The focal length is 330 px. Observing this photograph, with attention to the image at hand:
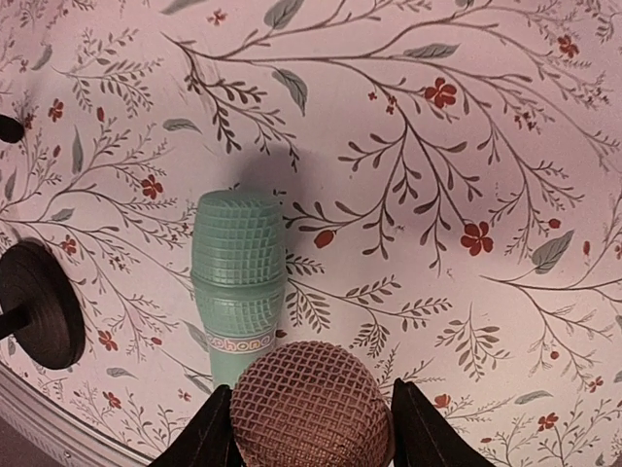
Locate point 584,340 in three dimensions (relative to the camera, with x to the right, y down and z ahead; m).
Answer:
(0.179, 0.071, 0.158)

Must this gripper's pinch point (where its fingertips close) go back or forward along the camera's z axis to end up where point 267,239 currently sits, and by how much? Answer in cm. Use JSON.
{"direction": "forward", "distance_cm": 3.9}

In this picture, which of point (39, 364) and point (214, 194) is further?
point (39, 364)

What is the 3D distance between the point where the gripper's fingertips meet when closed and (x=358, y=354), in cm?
8.9

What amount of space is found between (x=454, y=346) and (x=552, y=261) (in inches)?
2.96

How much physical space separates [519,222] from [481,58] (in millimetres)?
87

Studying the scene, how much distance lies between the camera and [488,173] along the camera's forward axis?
0.15m

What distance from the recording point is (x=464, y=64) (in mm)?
140

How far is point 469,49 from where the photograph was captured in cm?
13.8

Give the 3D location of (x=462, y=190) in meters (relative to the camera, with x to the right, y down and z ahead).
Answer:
(0.075, -0.021, 0.153)

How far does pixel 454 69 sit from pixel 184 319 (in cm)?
20.5

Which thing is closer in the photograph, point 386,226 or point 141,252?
point 386,226

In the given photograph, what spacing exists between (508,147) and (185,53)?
0.588ft

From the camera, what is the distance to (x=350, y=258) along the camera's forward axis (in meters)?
0.17

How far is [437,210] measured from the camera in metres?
0.16

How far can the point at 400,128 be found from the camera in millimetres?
151

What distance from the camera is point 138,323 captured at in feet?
0.63

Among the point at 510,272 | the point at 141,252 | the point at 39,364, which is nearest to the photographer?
the point at 510,272

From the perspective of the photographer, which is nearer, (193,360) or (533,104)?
(533,104)

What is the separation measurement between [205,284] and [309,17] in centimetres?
13.8

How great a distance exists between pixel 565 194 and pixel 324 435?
17.1 centimetres

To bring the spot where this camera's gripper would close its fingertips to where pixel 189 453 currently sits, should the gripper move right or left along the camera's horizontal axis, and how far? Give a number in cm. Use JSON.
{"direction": "left", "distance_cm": 2.8}

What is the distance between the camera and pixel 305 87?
0.15 meters

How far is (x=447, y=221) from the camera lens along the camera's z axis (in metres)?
0.16

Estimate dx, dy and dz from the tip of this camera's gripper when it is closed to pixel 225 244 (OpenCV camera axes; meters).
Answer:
(-0.035, -0.047, 0.033)

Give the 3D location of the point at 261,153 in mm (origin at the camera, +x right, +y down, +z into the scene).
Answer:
(-25, -39, 162)

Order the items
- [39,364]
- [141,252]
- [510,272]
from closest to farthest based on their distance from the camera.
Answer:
[510,272]
[141,252]
[39,364]
